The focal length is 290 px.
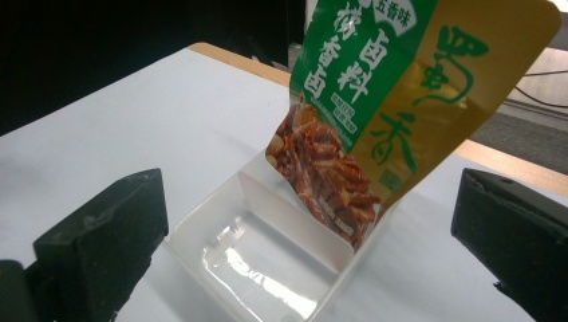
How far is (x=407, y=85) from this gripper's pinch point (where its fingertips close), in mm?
113

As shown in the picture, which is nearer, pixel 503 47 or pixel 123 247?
pixel 123 247

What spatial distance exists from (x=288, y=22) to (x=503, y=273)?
1.401 metres

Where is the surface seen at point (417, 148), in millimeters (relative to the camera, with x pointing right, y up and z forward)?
(85, 8, 183)

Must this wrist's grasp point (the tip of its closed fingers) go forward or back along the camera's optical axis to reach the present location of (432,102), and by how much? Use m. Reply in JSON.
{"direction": "forward", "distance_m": 0.058}

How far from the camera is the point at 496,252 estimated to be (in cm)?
7.3

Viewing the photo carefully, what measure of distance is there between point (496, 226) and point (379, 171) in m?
0.137

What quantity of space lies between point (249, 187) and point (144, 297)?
0.456 feet

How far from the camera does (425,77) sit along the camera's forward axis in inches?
6.76

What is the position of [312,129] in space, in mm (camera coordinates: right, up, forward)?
(27, 29, 261)

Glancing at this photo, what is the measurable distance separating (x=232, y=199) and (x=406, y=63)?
0.200 m

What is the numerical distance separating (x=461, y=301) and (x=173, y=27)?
1.223 m

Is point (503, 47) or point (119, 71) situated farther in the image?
point (119, 71)

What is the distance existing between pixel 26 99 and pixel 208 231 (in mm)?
854

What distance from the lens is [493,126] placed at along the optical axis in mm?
1289

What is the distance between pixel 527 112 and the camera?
1341 mm

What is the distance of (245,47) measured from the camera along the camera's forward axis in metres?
1.549

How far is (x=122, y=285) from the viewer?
0.067 meters

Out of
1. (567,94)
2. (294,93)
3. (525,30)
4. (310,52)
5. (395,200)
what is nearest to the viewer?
(525,30)

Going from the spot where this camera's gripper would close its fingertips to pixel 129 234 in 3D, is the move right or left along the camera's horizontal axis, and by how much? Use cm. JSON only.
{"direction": "left", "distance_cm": 4.6}

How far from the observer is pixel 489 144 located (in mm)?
1221

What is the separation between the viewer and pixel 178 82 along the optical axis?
52.0 cm

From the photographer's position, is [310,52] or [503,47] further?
[310,52]

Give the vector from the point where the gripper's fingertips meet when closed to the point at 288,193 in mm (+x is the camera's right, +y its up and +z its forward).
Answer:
(-2, -28, 219)

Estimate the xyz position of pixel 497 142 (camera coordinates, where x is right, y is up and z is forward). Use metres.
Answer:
(0.910, 0.080, 1.222)

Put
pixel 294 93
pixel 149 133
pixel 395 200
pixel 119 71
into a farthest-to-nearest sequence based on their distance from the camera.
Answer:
1. pixel 119 71
2. pixel 149 133
3. pixel 294 93
4. pixel 395 200

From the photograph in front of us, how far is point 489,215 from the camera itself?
74 mm
